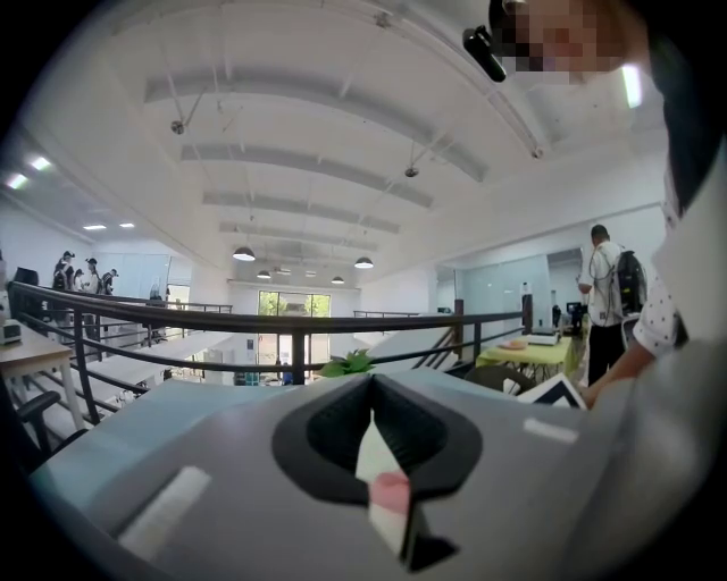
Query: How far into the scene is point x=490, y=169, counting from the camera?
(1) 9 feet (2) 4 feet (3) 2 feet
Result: 1
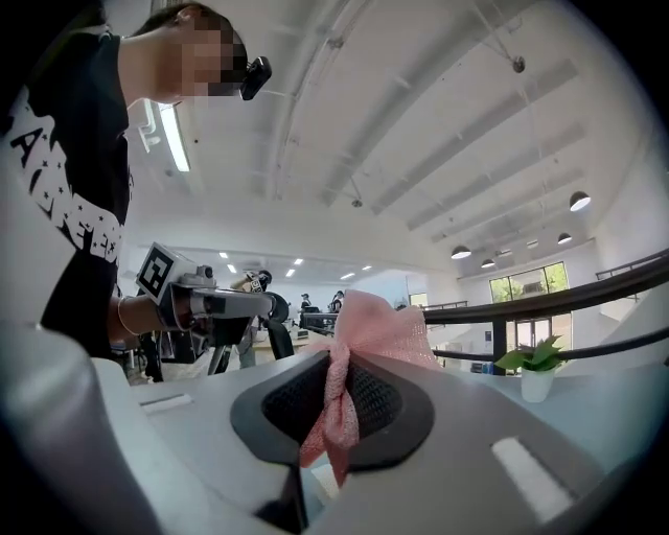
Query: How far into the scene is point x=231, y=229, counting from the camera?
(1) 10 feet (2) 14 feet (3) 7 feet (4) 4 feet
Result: 1
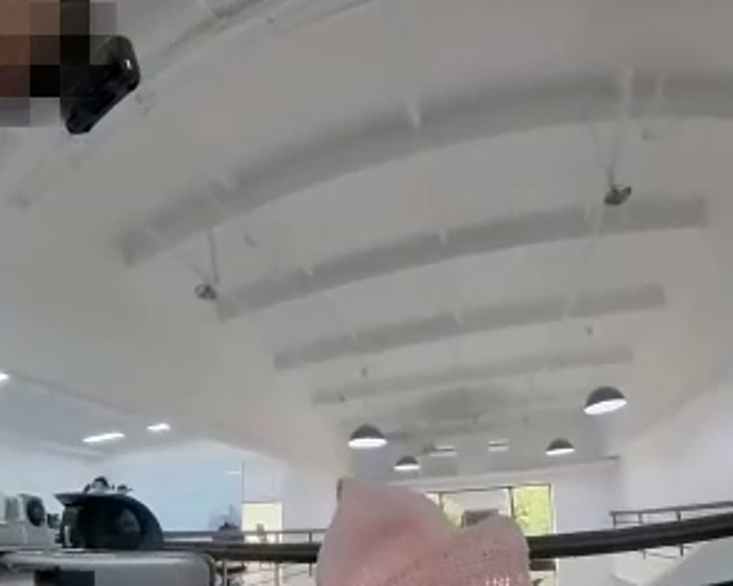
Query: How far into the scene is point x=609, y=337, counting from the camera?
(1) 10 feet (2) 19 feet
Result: 2
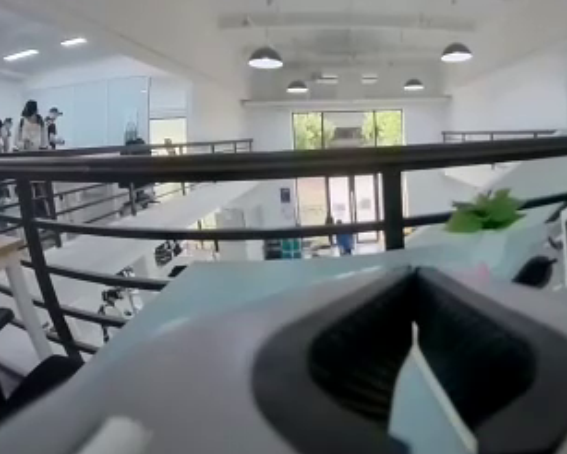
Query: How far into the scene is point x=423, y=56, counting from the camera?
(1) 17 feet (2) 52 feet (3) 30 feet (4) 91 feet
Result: 1
